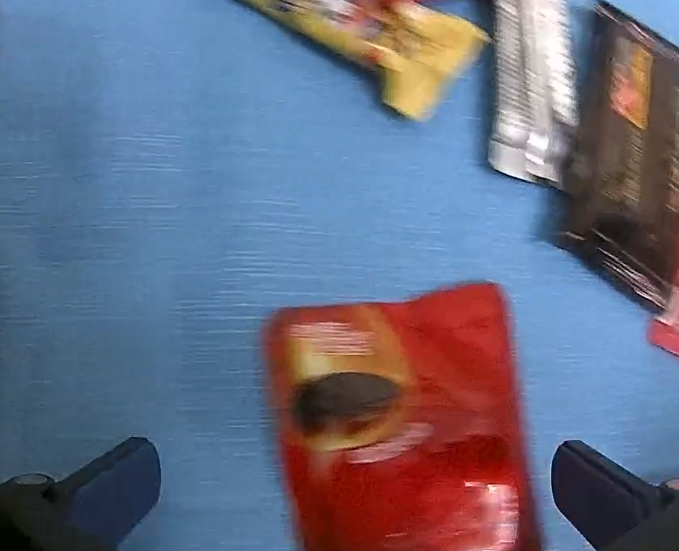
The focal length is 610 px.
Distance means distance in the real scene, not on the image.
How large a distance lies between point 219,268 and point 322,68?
7.5cm

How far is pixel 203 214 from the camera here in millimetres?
176

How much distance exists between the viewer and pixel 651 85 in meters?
0.201

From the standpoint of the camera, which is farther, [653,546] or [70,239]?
[70,239]

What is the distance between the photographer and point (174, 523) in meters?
0.154

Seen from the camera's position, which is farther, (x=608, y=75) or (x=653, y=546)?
(x=608, y=75)

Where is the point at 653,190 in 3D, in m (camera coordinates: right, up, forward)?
(0.109, 0.031, 0.189)

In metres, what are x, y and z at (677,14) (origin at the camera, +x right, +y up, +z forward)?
(0.151, 0.120, 0.222)

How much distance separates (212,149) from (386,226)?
0.059 m

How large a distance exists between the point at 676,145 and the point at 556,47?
0.058m

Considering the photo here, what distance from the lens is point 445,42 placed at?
0.189 metres

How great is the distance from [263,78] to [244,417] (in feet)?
0.352

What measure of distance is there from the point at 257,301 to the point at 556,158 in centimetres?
10.9

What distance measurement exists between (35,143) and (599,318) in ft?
0.635

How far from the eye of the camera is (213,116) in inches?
7.25

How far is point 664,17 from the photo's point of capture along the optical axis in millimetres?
220

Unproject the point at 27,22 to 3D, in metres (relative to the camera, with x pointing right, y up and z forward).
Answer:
(-0.115, 0.094, 0.186)

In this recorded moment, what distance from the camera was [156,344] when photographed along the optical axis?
6.52 inches

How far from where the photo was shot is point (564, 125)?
0.194 metres

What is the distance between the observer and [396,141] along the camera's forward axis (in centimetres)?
18.9

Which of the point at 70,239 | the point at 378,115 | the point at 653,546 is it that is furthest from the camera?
the point at 378,115

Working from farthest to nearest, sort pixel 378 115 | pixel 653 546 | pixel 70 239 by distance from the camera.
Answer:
pixel 378 115 > pixel 70 239 > pixel 653 546

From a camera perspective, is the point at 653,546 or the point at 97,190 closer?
the point at 653,546
